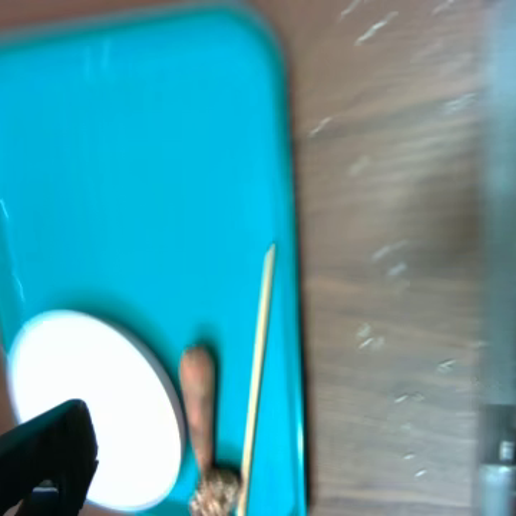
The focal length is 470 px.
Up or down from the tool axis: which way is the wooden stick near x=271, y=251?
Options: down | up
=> down
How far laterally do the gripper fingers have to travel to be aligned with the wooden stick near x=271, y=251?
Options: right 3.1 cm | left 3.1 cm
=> left 3.1 cm
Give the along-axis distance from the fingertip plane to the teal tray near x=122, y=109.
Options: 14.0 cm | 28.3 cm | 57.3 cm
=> 28.3 cm
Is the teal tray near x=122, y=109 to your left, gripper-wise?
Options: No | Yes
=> Yes
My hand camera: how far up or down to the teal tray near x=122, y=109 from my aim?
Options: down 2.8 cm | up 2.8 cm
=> up 2.8 cm
